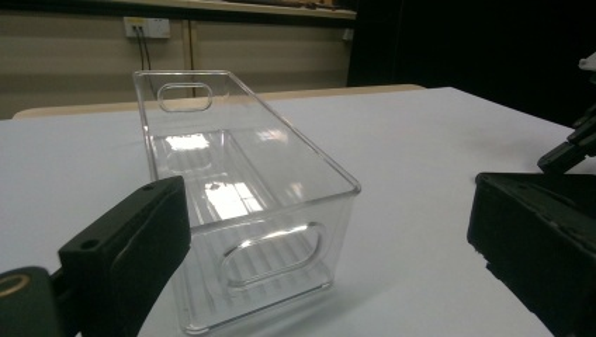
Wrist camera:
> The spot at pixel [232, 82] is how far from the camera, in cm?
Approx. 32.4cm.
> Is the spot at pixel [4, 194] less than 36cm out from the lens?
Yes.
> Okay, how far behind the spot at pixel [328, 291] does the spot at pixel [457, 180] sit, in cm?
Approx. 14.3cm.
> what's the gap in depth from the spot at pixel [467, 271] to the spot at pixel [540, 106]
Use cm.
Approx. 75.2cm.
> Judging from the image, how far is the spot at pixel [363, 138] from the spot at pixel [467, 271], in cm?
Approx. 22.7cm.
